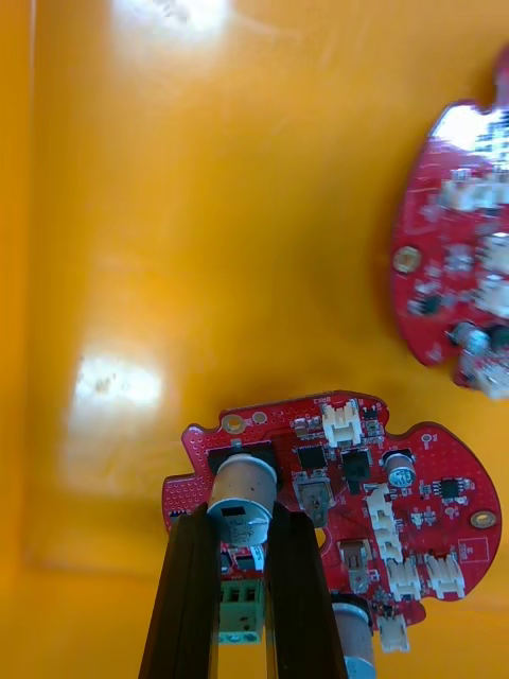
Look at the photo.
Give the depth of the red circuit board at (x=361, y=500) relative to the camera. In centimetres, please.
11.1 cm.
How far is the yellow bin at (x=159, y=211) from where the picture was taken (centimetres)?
10.6 cm.
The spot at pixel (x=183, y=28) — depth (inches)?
3.5 in.
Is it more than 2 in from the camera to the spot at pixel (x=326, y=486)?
Yes.
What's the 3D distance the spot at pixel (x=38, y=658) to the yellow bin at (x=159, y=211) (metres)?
0.161 m.
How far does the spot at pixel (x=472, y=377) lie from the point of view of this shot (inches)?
4.7 in.
